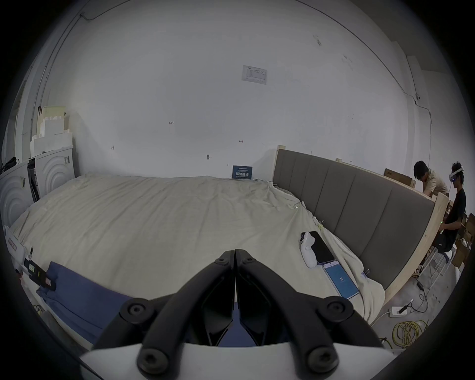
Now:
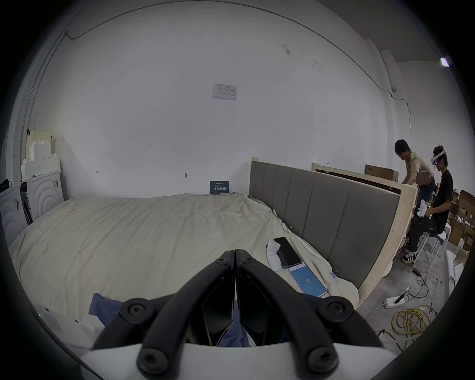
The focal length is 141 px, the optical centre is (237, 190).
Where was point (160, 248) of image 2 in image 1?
[183, 233]
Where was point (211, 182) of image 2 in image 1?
[234, 167]
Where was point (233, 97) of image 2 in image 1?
[263, 80]
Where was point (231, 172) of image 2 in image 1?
[256, 158]
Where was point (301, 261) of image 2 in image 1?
[334, 258]
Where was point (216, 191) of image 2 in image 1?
[238, 177]
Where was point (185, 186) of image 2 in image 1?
[206, 168]
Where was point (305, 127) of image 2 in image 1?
[333, 121]
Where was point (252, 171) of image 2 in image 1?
[279, 159]
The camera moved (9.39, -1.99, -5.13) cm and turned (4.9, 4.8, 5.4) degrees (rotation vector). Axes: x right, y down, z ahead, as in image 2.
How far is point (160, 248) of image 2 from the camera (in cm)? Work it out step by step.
In image 1: (183, 233)
Lens distortion: too large to triangulate
Depth ≈ 48.1 cm
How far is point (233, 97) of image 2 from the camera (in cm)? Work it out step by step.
In image 1: (263, 80)
Lens distortion: too large to triangulate
Depth ≈ 112.3 cm
